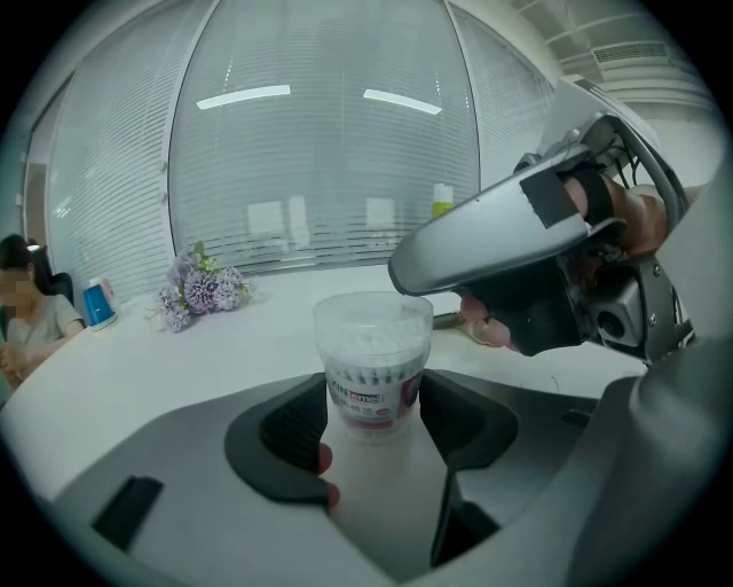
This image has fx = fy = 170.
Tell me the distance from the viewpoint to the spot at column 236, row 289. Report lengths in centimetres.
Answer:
25.0 centimetres
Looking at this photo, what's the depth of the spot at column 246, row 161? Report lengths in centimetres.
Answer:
34.6 centimetres
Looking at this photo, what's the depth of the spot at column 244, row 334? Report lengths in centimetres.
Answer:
19.3 centimetres
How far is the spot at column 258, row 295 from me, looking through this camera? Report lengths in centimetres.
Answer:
31.8 centimetres
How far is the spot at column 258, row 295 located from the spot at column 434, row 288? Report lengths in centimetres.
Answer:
35.6 centimetres
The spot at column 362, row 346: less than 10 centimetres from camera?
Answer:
Yep
